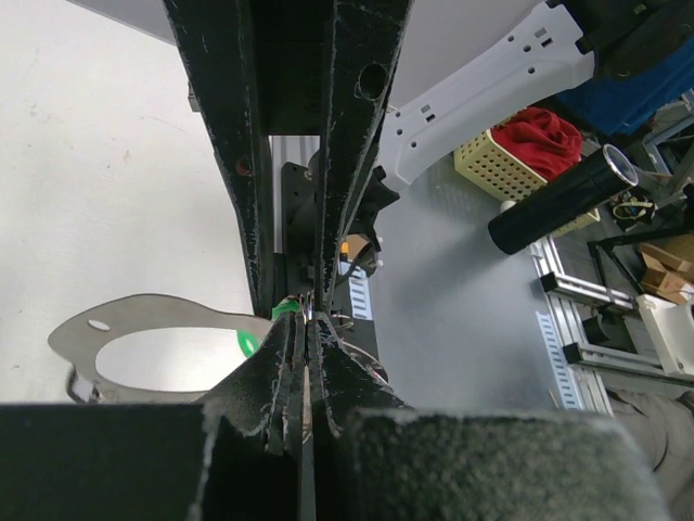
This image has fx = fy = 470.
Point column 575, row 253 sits 2.796 m from the camera.
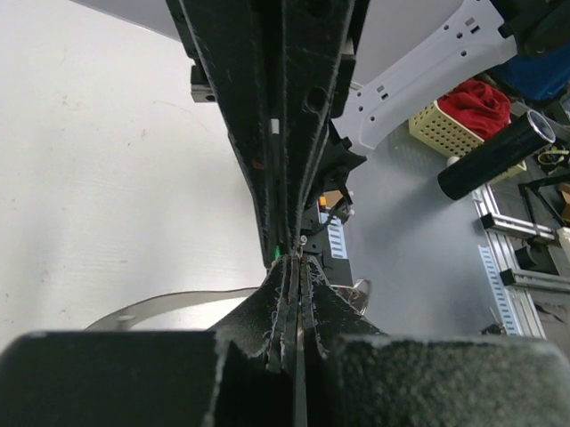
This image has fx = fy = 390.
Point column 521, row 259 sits 0.801 m from the camera.
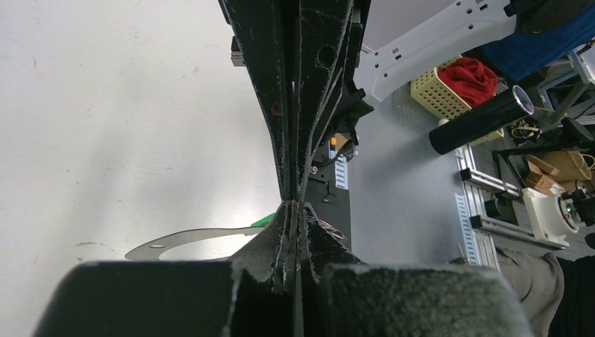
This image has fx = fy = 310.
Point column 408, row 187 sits 0.654 m from the camera.
